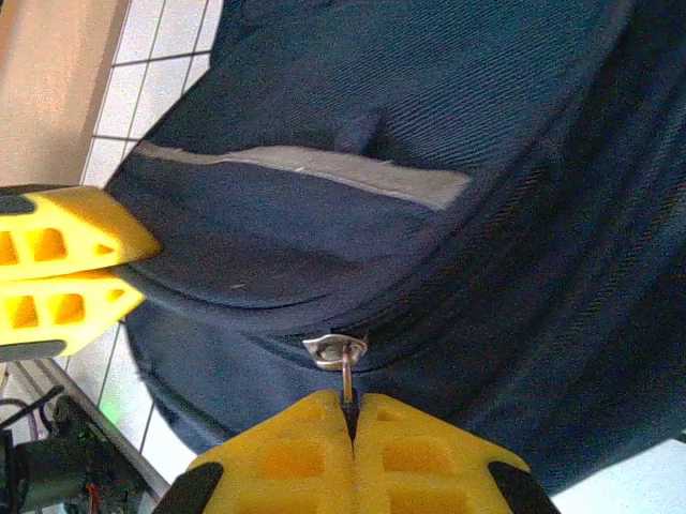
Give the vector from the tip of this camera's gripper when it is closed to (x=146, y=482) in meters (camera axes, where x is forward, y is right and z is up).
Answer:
(0.292, -0.183, -0.169)

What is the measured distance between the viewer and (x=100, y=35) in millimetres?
622

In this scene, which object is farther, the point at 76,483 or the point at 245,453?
the point at 76,483

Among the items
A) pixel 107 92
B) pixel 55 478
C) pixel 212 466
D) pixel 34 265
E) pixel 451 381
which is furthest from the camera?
pixel 107 92

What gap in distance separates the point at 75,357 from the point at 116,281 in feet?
1.515

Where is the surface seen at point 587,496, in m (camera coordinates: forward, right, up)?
(0.188, 0.110, -0.106)

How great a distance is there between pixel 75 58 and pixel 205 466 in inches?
28.88

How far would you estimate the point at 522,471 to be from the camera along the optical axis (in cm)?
6.0

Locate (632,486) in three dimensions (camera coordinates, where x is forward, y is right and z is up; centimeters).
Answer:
(18.0, 12.5, -9.7)

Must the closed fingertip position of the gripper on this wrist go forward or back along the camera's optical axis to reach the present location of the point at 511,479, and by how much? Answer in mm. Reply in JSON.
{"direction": "back", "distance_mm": 35}

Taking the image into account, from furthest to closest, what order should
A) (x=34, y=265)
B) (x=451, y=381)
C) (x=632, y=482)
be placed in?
(x=632, y=482), (x=34, y=265), (x=451, y=381)

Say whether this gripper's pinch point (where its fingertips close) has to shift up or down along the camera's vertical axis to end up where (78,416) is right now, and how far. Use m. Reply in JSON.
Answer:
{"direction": "down", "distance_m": 0.135}

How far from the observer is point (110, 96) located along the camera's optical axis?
0.566m

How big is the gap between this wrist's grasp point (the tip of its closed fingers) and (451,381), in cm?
2.4

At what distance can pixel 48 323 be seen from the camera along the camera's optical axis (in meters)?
0.133

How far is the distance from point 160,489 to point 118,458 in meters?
0.068

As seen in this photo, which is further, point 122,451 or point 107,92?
point 107,92

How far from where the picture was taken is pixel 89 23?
2.006 feet

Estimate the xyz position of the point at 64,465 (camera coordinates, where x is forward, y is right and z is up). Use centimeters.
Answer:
(40.2, -26.7, -19.6)

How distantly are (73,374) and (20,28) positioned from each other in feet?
1.522

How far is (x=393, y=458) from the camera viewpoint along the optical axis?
7.0 cm

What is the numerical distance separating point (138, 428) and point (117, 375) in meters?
0.070

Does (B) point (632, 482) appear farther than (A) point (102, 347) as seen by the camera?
No

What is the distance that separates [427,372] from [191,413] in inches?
3.41

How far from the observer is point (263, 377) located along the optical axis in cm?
12.4

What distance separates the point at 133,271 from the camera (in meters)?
0.135

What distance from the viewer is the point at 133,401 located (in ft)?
1.376
